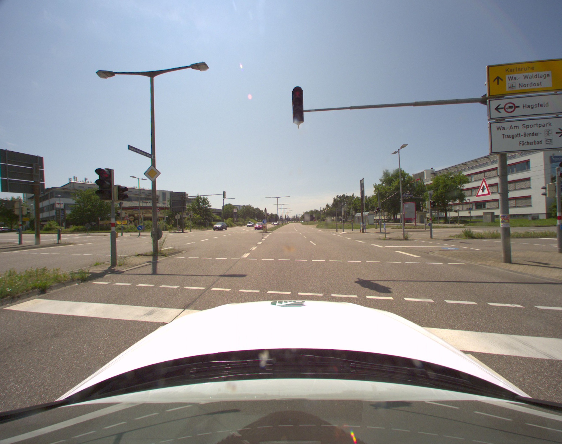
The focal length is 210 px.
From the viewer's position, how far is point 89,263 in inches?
319

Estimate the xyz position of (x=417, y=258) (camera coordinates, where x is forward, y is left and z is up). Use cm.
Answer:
(830, -521, -149)

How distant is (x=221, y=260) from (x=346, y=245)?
782cm

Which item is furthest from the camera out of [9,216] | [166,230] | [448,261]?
[9,216]

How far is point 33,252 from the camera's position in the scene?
11.8 metres

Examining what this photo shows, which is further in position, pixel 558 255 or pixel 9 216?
pixel 9 216

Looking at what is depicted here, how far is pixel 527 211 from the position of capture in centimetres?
3786

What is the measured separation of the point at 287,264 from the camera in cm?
767

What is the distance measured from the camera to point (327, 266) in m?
7.04

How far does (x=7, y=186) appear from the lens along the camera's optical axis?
14.8m

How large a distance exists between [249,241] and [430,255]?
38.9 ft

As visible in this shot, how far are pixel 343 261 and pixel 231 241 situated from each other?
37.4 ft

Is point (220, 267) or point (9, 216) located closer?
point (220, 267)

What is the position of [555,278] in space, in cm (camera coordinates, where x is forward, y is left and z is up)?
(531, -683, -143)

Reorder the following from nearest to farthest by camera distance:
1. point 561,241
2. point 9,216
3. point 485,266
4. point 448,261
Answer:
1. point 485,266
2. point 448,261
3. point 561,241
4. point 9,216

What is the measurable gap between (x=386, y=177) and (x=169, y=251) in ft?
207

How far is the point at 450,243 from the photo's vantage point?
1286 cm

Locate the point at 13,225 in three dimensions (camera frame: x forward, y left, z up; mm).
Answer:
(62038, 80171, -1324)

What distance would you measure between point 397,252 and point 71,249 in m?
18.4

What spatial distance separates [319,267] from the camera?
22.6 feet

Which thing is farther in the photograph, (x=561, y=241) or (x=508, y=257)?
(x=561, y=241)

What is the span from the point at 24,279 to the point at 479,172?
65.2 metres

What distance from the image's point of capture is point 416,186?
58749 mm
